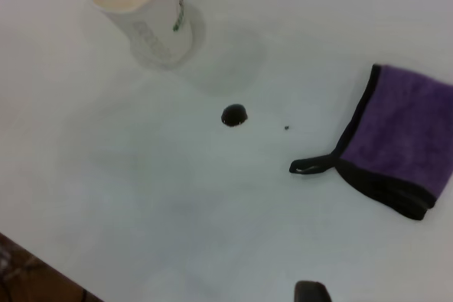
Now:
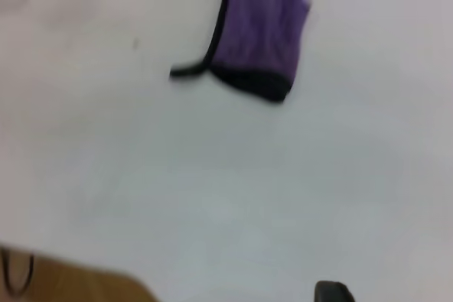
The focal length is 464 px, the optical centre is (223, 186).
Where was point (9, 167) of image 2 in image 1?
[138, 223]
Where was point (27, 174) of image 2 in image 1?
[152, 235]
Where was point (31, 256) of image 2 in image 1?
out of view
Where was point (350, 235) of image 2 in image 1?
out of view
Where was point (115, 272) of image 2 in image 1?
out of view
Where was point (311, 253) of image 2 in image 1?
out of view
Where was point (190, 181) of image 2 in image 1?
hidden
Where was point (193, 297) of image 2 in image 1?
out of view
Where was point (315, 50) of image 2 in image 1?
out of view
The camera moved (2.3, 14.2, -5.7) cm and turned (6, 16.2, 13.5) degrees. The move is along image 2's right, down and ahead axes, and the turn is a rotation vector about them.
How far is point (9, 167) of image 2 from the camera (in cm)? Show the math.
Same point in image 1: (138, 223)
Lens distortion: small
With the camera's turn undone = (138, 223) rotated by (-6, -16.2, -13.5) degrees = (8, 316)
Disparity in y = 316 - 167 = 149 px
Pixels from centre = 316 - 186 = 130 px
Depth = (focal length × move down - pixels from centre × move ahead) / disparity = (464 × 14.2 - 130 × (-5.7)) / 149 = (6588.8 - (-741)) / 149 = 7329.8 / 149 = 49.2 cm
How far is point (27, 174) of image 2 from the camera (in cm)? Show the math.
Same point in image 1: (152, 235)
Lens distortion: small
With the camera's turn undone = (152, 235) rotated by (-6, -16.2, -13.5) degrees = (28, 325)
Disparity in y = 325 - 174 = 151 px
Pixels from centre = 325 - 186 = 139 px
Depth = (focal length × move down - pixels from centre × move ahead) / disparity = (464 × 14.2 - 139 × (-5.7)) / 151 = (6588.8 - (-792.3)) / 151 = 7381.1 / 151 = 48.9 cm
